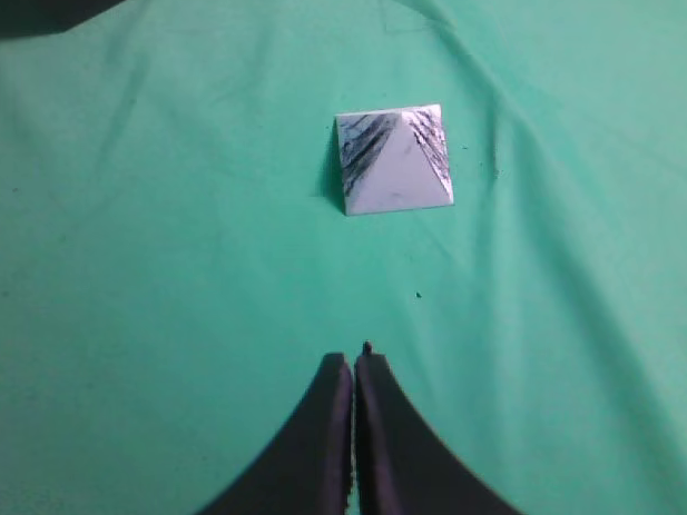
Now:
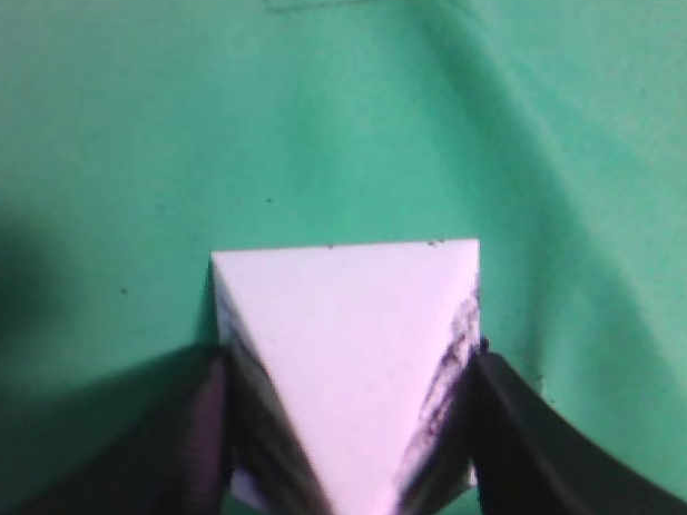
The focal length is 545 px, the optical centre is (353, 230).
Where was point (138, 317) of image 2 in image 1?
[326, 147]
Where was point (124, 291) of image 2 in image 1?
[321, 137]
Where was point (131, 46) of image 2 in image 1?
[332, 51]
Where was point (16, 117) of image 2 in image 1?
[288, 73]
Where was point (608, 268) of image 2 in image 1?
[520, 131]
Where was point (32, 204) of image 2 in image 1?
[290, 103]
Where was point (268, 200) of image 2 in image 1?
[380, 105]
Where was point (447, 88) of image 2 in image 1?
[449, 65]
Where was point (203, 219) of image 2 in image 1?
[354, 110]
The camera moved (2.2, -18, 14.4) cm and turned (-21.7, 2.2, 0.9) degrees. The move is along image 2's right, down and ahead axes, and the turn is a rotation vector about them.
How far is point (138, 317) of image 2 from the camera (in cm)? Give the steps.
Same point in image 1: (326, 147)
Lens distortion: small
With the camera's turn undone = (326, 147) rotated by (21.7, -2.2, -0.9) degrees = (296, -89)
Parallax in y = -89 − 317 = -406 px
Pixels from centre = -89 − 230 = -319 px
Depth = (focal length × move down − pixels from centre × move ahead) ÷ parallax = (545 × (-18) − (-319) × 14.4) ÷ (-406) = (-9810 − (-4593.6)) ÷ (-406) = -5216.4 ÷ (-406) = 12.8 cm
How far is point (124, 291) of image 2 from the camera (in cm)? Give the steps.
Same point in image 1: (321, 137)
Lens distortion: small
With the camera's turn undone = (321, 137) rotated by (21.7, -2.2, -0.9) degrees = (290, -102)
Parallax in y = -102 − 291 = -393 px
Pixels from centre = -102 − 230 = -332 px
Depth = (focal length × move down − pixels from centre × move ahead) ÷ parallax = (545 × (-18) − (-332) × 14.4) ÷ (-393) = (-9810 − (-4780.8)) ÷ (-393) = -5029.2 ÷ (-393) = 12.8 cm
